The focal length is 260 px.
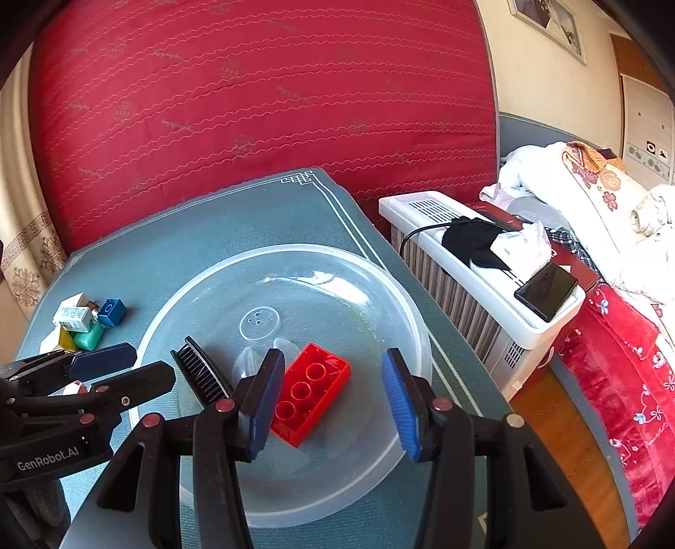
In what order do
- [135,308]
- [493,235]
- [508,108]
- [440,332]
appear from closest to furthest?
[440,332], [135,308], [493,235], [508,108]

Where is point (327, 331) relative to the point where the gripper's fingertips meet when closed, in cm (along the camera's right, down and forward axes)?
(-0.5, -0.3, 7.5)

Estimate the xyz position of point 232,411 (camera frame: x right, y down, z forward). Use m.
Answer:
(-0.033, 0.040, 0.073)

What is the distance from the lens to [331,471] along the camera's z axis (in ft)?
0.40

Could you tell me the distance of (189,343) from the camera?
0.19m

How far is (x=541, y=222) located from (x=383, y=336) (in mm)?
772

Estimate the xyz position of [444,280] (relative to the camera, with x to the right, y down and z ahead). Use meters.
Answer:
(0.228, -0.017, 0.497)

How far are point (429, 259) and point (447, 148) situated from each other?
488mm

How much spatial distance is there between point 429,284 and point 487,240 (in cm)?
17.8

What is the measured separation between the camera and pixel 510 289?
0.34 meters

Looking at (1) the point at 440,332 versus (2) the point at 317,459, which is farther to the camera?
(1) the point at 440,332

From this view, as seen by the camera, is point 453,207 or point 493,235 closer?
point 493,235

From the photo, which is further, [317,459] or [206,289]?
[206,289]

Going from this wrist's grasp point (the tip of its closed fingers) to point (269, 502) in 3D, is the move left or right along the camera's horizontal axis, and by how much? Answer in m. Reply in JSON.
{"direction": "left", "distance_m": 0.036}

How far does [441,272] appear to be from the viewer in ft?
1.63

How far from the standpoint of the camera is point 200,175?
0.57 m

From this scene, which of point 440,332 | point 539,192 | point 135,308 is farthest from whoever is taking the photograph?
point 539,192

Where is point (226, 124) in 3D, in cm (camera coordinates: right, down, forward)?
(-26.8, -41.7, 52.1)

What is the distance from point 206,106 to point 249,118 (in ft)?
0.40

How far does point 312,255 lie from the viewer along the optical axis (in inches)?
9.12

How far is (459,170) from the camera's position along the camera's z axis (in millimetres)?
773

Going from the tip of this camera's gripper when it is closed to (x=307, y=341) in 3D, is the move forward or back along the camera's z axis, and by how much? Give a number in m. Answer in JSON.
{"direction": "forward", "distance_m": 0.071}

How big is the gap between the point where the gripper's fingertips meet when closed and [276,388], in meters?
0.04

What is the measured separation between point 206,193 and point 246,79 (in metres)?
0.33

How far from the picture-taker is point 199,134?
0.51 metres

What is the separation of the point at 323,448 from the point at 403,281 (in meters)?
0.17

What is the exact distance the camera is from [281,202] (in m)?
0.43
